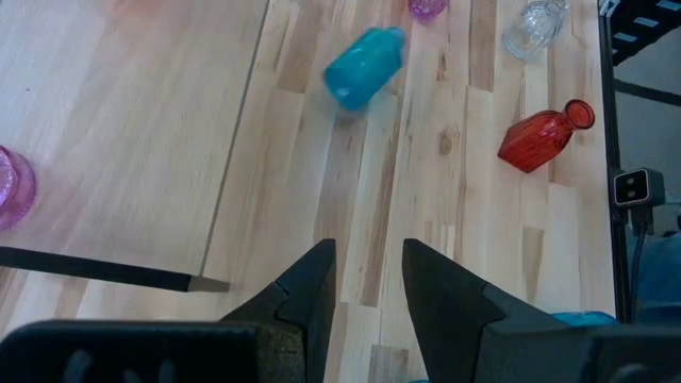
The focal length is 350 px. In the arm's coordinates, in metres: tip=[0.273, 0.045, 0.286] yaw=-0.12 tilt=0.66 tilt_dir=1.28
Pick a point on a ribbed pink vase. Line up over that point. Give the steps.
Ribbed pink vase: pixel (17, 177)
Spot straight below the gripper: (319, 289)
Error right in the image ≈ -0.210 m
Error up in the image ≈ 0.064 m
Image right, in the arm's axes = (cos(yaw), sin(yaw)) = (cos(-0.12), sin(-0.12)) = (0.993, -0.120)
Image up, in the arm's axes = (-sin(yaw), cos(yaw)) = (0.120, 0.993)
Move = error right × image right + error up × image up = -0.210 × (0.993, -0.120) + 0.064 × (0.120, 0.993) = (-0.201, 0.089) m
Target = tip + move = (0.273, 0.045) + (-0.201, 0.089) = (0.072, 0.134) m
Distance to move = √((-0.201)² + 0.089²) = 0.220 m
Lined up to begin with (within 0.02 m)? 0.220 ≥ 0.02, so no
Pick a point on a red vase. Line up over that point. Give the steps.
Red vase: pixel (537, 137)
Spot straight below the gripper: (319, 289)
Error right in the image ≈ 0.263 m
Error up in the image ≈ 0.179 m
Image right, in the arm's axes = (cos(yaw), sin(yaw)) = (cos(-0.12), sin(-0.12)) = (0.993, -0.120)
Image up, in the arm's axes = (-sin(yaw), cos(yaw)) = (0.120, 0.993)
Move = error right × image right + error up × image up = 0.263 × (0.993, -0.120) + 0.179 × (0.120, 0.993) = (0.283, 0.146) m
Target = tip + move = (0.273, 0.045) + (0.283, 0.146) = (0.556, 0.191) m
Distance to move = √(0.283² + 0.146²) = 0.318 m
Lined up to begin with (within 0.02 m)? 0.318 ≥ 0.02, so no
